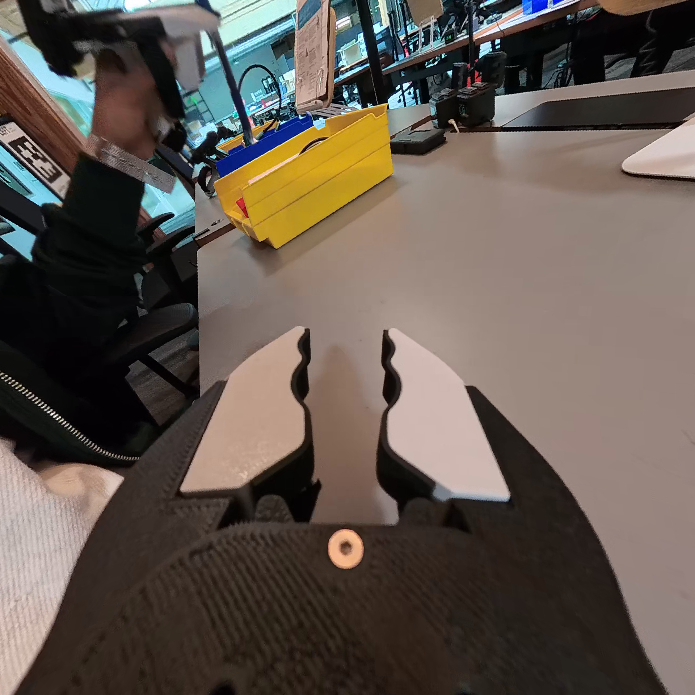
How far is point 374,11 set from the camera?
4447 mm

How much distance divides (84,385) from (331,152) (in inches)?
18.81

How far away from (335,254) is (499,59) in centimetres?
48.1

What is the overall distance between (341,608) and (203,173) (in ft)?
4.145

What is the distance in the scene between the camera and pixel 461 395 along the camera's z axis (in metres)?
0.091

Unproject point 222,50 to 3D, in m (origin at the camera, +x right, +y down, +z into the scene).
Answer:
(-0.285, -0.676, 0.664)

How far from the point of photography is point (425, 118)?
0.729m

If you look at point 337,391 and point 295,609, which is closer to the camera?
point 295,609

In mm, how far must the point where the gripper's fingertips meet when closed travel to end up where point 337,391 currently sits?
98

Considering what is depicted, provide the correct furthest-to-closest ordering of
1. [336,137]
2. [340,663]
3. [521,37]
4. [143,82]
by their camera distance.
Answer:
[521,37] → [336,137] → [143,82] → [340,663]

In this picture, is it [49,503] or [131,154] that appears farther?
[131,154]

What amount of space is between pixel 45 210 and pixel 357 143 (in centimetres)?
42.1

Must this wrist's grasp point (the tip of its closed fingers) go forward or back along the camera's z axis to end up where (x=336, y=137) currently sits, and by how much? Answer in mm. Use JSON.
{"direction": "forward", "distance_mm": 302}

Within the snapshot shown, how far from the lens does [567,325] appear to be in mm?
201

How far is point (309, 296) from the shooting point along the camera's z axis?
0.350 meters

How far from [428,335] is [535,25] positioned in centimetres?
207.7

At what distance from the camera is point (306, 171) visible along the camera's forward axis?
1.476ft

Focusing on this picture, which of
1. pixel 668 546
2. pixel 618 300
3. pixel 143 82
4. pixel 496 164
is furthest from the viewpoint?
pixel 496 164

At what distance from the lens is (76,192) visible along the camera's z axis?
328 mm

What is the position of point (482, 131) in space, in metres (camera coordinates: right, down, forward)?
(0.253, -0.406, 0.548)

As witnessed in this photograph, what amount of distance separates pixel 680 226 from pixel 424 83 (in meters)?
3.356

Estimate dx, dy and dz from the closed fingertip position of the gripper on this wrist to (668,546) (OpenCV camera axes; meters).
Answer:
(0.129, 0.087, -0.029)

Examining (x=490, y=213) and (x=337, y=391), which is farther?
(x=490, y=213)

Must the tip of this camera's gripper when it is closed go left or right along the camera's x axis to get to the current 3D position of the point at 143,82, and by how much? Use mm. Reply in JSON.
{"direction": "left", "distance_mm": 220}

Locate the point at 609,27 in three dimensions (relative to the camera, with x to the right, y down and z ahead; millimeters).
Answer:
(1174, -1433, 1305)

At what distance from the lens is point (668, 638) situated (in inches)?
4.02

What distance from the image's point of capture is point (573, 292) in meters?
0.218
